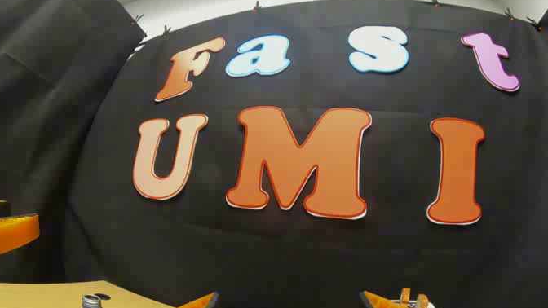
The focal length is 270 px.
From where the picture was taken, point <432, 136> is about 21.7 inches away.
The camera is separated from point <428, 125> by 22.2 inches.
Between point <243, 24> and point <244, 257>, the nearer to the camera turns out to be point <244, 257>.
